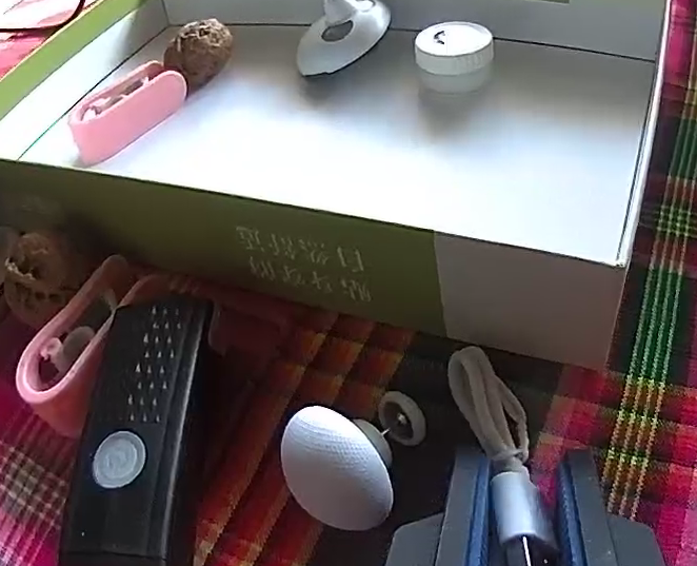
Q1. What's the distance from my viewpoint to the spot at x=526, y=336? Report lengths in inches. Leave out the unit.
A1. 5.4

Q2. depth of the spot at x=258, y=443
Report lengths in inches. Leave out the unit.
A2. 5.7

Q3. whats closer to the camera the spot at x=490, y=50 or the spot at x=347, y=330
A3. spot at x=347, y=330

Q4. the depth at the spot at x=161, y=167? Report lengths in inches. Leave out the unit.
A4. 8.8

